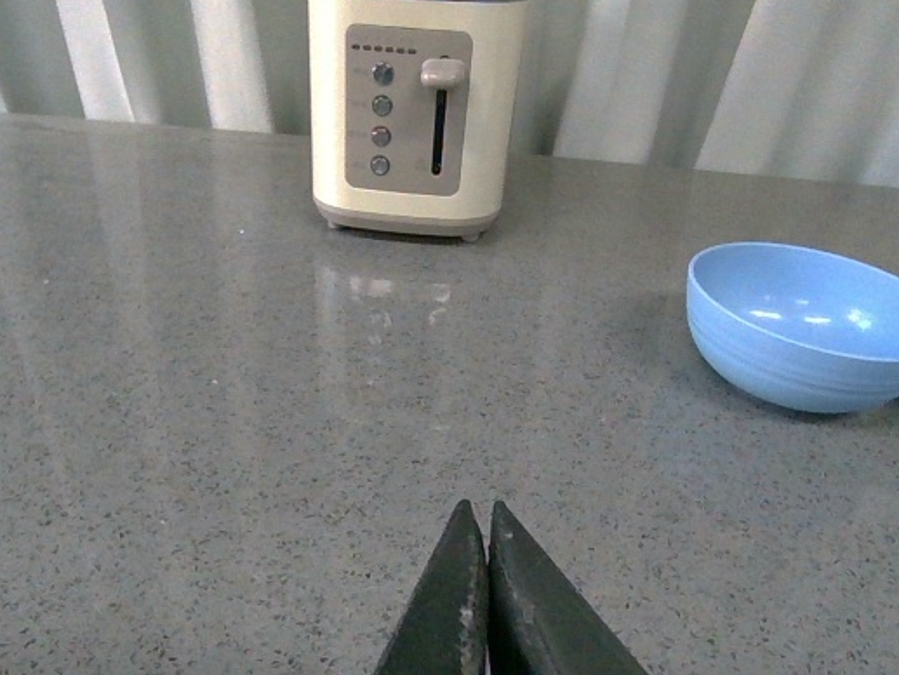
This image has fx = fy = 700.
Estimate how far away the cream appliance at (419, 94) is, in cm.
48.9
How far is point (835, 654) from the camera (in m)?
0.248
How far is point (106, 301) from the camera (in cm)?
44.3
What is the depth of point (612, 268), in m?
0.520
